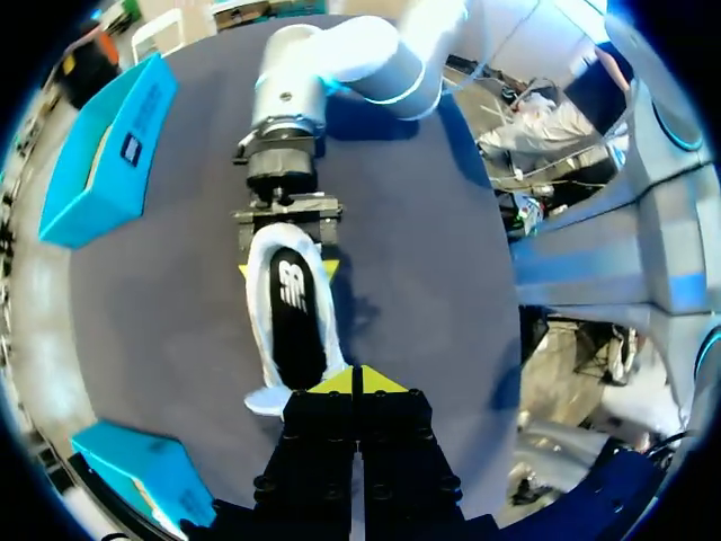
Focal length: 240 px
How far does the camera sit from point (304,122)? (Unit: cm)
22.7
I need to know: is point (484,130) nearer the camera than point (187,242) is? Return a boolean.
False
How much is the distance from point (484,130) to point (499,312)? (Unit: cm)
164.4
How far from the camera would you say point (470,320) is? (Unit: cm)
34.3
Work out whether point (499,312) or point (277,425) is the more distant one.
point (499,312)
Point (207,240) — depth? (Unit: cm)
30.1
